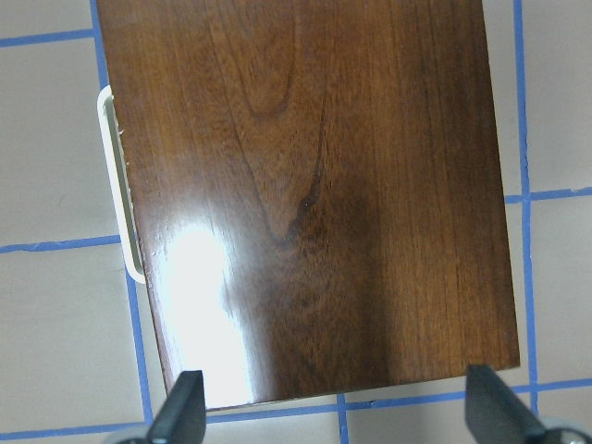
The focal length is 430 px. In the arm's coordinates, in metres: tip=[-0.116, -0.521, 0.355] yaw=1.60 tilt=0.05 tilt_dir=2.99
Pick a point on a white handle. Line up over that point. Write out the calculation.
White handle: at (109, 131)
Going straight down, the gripper lands at: (315, 289)
Error right in the picture ≈ -0.178 m
Error up in the picture ≈ 0.129 m
Picture right, in the arm's axes = (cos(yaw), sin(yaw)) = (cos(1.60), sin(1.60)) = (-0.029, 1.000)
Picture up, in the arm's axes = (-sin(yaw), cos(yaw)) = (-1.000, -0.029)
Move = error right * picture right + error up * picture up = -0.178 * (-0.029, 1.000) + 0.129 * (-1.000, -0.029) = (-0.124, -0.182) m
Target = tip + move = (-0.116, -0.521) + (-0.124, -0.182) = (-0.240, -0.703) m
Distance to move = sqrt((-0.124)^2 + (-0.182)^2) = 0.220 m
Lined up already (within 0.02 m)? 0.220 >= 0.02, so no
